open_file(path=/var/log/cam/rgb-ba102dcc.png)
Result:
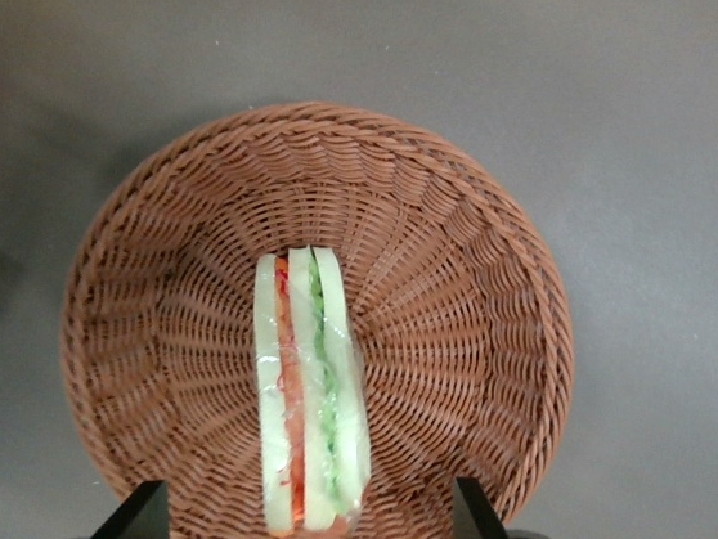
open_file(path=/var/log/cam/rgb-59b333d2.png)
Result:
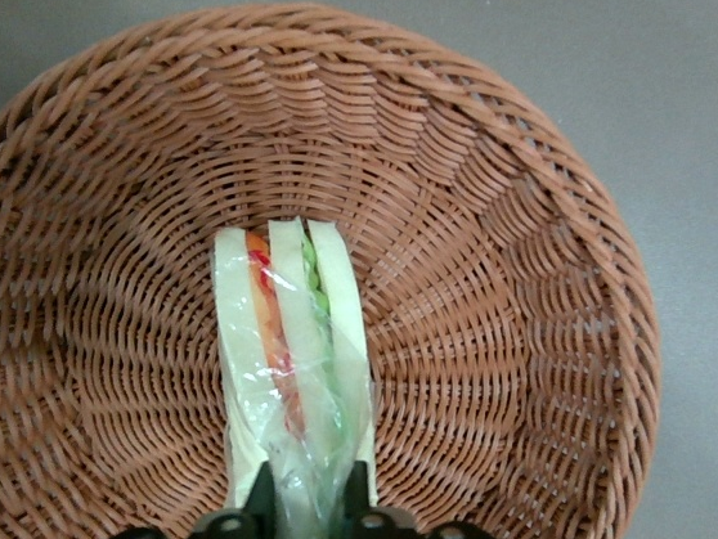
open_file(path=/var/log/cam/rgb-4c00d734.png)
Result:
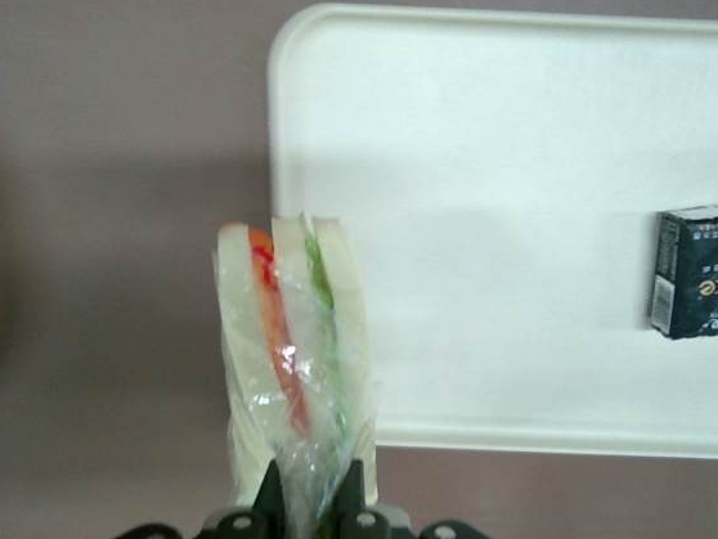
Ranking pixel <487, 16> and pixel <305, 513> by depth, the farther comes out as pixel <487, 16>.
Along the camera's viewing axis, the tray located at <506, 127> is 0.287 metres out.
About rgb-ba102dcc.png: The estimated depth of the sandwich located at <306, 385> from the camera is 0.246 metres.
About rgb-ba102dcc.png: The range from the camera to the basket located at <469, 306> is 0.310 metres.
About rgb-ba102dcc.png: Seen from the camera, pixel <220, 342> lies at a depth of 0.325 metres.
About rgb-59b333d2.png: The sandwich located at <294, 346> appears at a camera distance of 0.170 metres.
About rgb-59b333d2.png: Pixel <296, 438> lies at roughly 0.153 metres from the camera.
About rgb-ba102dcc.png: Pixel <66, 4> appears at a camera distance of 0.316 metres.
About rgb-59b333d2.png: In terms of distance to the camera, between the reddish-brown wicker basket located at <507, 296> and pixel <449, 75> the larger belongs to the reddish-brown wicker basket located at <507, 296>.
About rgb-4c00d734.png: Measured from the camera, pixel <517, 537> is 0.372 metres away.
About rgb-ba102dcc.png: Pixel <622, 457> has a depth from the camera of 0.330 metres.
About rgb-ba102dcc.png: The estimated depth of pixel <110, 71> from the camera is 0.320 metres.
